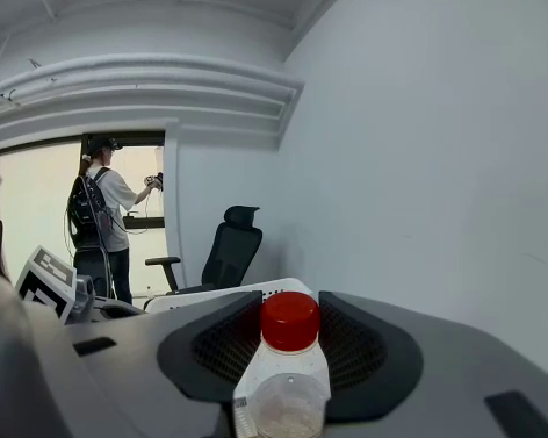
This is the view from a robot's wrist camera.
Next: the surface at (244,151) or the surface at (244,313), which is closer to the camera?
the surface at (244,313)

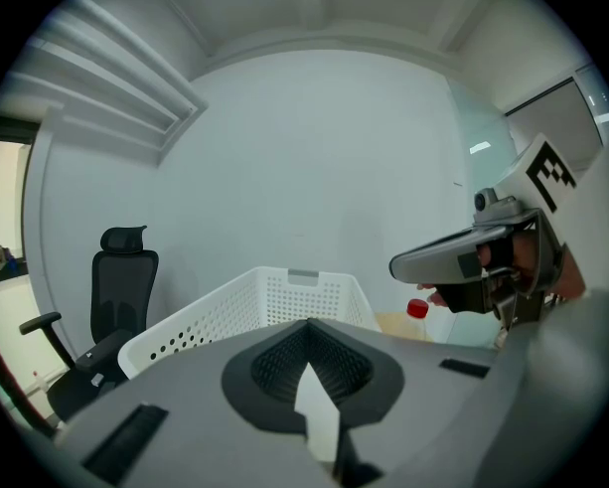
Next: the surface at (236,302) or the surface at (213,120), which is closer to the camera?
the surface at (236,302)

